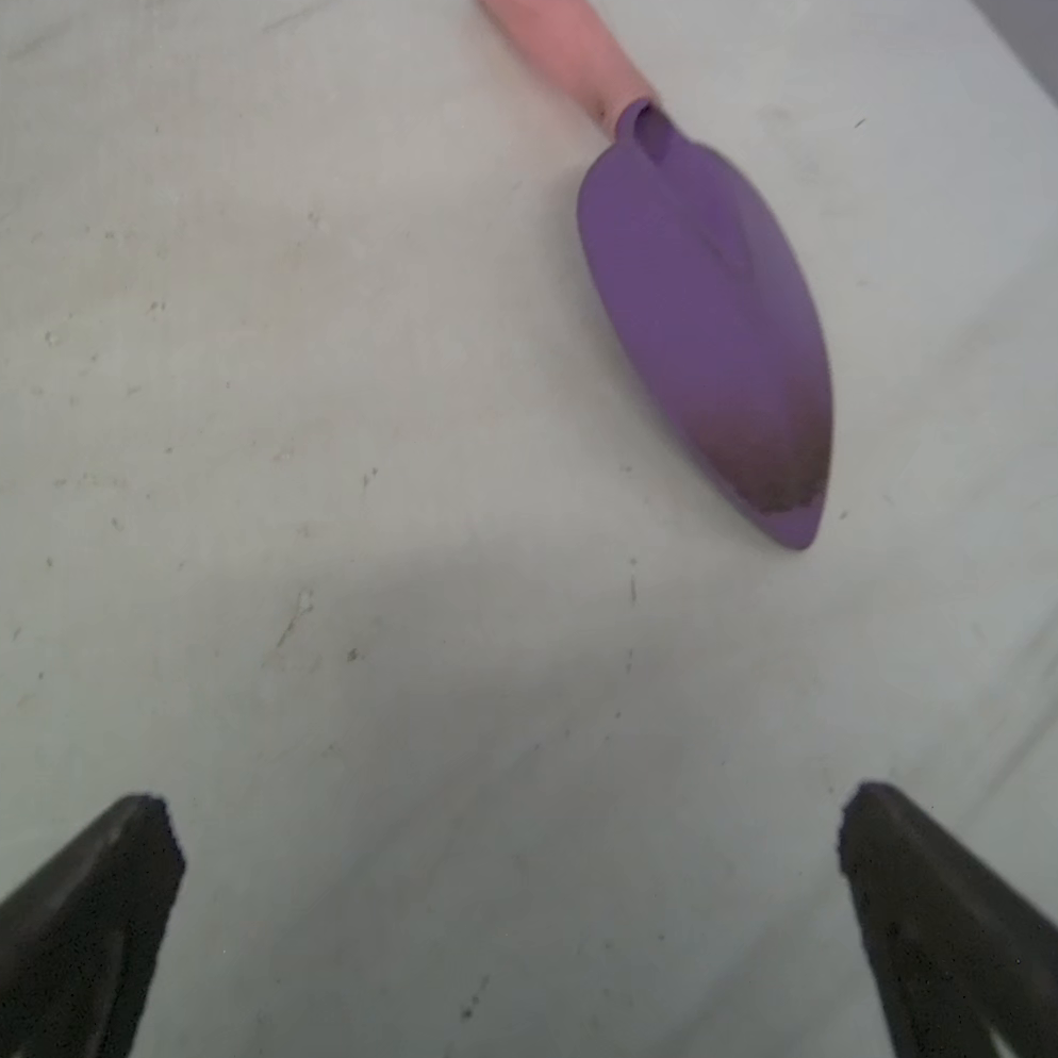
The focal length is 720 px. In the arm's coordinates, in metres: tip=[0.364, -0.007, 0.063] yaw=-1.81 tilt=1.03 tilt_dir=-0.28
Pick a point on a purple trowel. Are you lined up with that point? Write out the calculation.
Purple trowel: pixel (707, 307)
Spot straight below the gripper: (484, 857)
Offset right in the image ≈ 0.051 m
Offset up in the image ≈ 0.108 m
Image right, in the arm's axes = (cos(yaw), sin(yaw)) = (cos(-1.81), sin(-1.81)) = (-0.237, -0.972)
Image up, in the arm's axes = (-sin(yaw), cos(yaw)) = (0.972, -0.237)
Move = offset right · image right + offset up · image up = 0.051 · (-0.237, -0.972) + 0.108 · (0.972, -0.237) = (0.093, -0.075) m
Target = tip + move = (0.364, -0.007) + (0.093, -0.075) = (0.457, -0.082) m
Length of the move = √(0.093² + (-0.075)²) = 0.119 m
Lined up (within 0.02 m)? 0.119 ≥ 0.02, so no
